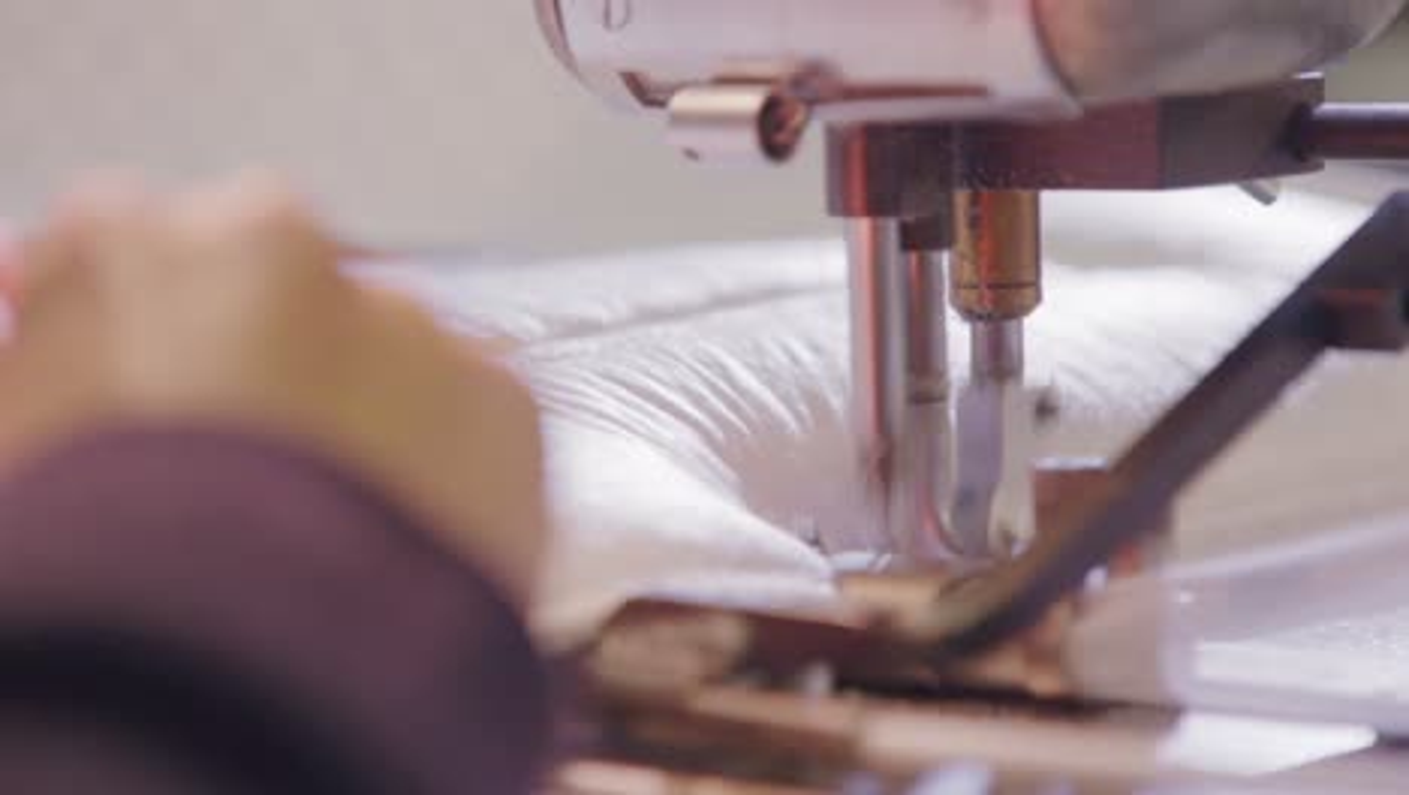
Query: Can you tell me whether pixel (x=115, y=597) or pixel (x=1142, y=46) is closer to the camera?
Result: Pixel (x=115, y=597).
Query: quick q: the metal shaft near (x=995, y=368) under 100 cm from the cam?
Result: Yes.
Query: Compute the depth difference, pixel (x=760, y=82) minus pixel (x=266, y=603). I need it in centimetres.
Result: Around 15.9 cm.
